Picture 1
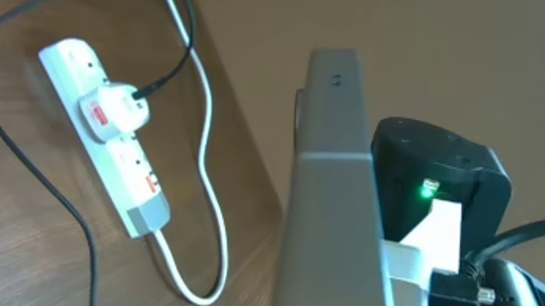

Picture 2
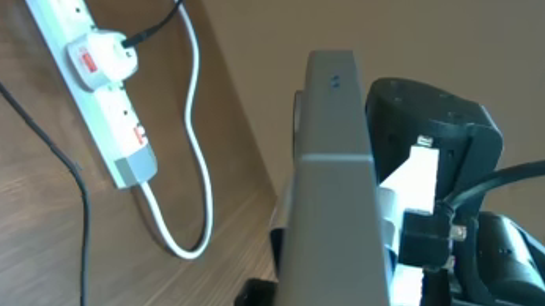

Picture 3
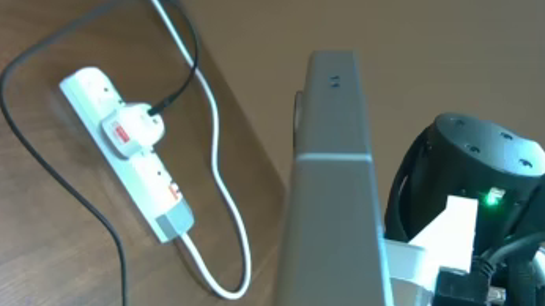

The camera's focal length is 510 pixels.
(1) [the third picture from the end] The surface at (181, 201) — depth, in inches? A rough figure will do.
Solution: 25
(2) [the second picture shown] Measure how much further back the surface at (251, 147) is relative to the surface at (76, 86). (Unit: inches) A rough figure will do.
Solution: 16
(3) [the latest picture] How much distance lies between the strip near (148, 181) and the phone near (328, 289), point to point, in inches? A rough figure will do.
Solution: 20
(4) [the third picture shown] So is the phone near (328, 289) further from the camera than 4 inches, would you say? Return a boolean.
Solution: false
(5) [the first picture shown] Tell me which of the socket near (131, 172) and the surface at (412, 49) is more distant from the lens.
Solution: surface at (412, 49)
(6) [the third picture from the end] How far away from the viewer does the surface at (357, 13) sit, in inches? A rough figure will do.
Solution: 33
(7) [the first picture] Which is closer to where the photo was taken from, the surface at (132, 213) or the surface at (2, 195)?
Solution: surface at (2, 195)
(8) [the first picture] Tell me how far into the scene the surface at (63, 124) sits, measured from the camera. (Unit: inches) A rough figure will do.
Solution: 20
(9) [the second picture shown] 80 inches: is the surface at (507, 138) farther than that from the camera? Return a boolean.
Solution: false
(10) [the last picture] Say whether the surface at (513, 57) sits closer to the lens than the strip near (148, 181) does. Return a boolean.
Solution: false
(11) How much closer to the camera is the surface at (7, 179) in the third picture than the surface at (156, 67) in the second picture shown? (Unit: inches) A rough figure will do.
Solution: 10
